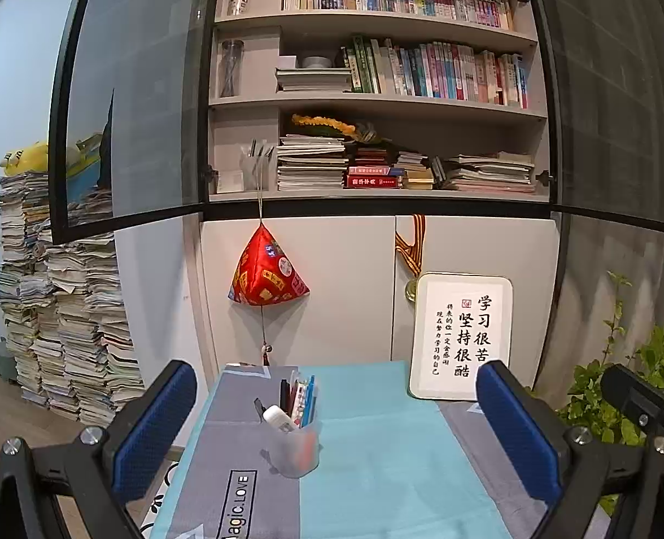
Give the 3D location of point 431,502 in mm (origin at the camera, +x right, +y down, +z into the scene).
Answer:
(128, 308, 350)

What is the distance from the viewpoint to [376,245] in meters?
0.870

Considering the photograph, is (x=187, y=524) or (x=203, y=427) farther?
(x=203, y=427)

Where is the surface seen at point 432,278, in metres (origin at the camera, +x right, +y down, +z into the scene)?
(0.194, 0.017, 0.626)

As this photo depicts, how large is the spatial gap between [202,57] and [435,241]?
2.708 ft

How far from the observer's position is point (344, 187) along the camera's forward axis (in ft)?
2.853

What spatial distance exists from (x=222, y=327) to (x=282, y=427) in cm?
58.8

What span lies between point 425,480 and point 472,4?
4.426 ft

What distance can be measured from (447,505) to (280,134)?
95.0 cm

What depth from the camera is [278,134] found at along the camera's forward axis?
887 mm

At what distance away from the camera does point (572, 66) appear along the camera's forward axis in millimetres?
678

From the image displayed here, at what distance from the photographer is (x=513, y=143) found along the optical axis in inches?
40.44

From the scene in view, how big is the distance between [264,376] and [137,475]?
651mm

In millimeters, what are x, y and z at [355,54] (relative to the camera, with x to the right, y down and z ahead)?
(68, -667, 889)

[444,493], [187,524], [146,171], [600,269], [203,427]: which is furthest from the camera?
[600,269]

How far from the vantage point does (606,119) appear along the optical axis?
607 mm

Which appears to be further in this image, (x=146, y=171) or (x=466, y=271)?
(x=466, y=271)

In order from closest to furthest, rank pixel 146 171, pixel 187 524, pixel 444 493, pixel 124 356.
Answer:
pixel 187 524, pixel 444 493, pixel 146 171, pixel 124 356

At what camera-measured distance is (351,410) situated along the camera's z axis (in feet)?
1.861

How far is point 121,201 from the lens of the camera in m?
0.506

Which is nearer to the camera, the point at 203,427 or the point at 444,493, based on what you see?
the point at 444,493

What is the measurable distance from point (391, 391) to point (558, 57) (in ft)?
3.572

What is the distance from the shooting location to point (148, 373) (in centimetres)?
89.5
